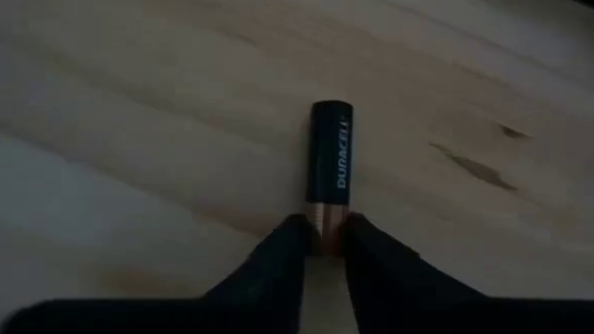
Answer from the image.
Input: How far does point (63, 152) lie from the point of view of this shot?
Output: 0.101 metres
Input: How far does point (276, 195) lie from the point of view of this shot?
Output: 0.106 metres
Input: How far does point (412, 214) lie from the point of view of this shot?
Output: 0.110 metres
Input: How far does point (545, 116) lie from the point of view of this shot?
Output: 0.119 metres
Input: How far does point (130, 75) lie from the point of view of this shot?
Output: 0.106 metres
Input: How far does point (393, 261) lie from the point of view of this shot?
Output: 0.070 metres
